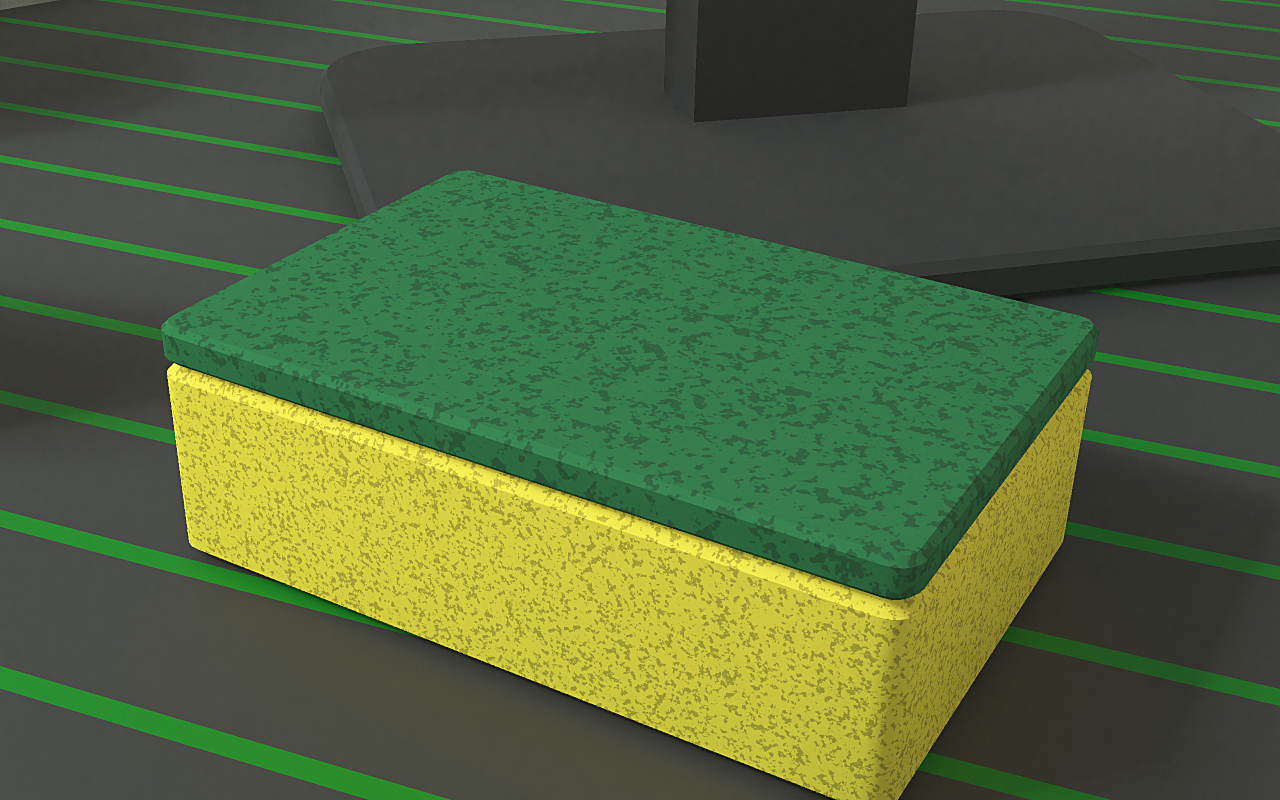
I'd like to know how much farther pixel (990, 346) is than the sponge located at (643, 464) from where the camera is. Report lengths in centimeters. Roughly is fine. ~3 centimetres
I'd like to know how much farther pixel (11, 103) is than pixel (837, 348) from where the camera is. Report lengths in centimeters. Roughly is fine. ~20 centimetres
I'd like to know how much farther pixel (964, 273) is than pixel (54, 637) from where the camera is. Report lengths in centimeters. Roughly is fine. ~10 centimetres
Say how much deeper pixel (923, 157) sits than pixel (910, 744). Report lengths in centimeters. Roughly is fine. ~18 centimetres
Between pixel (990, 346) and the sponge located at (643, 464), what's the distance in centimeters? Roughly is fine. ~6 centimetres
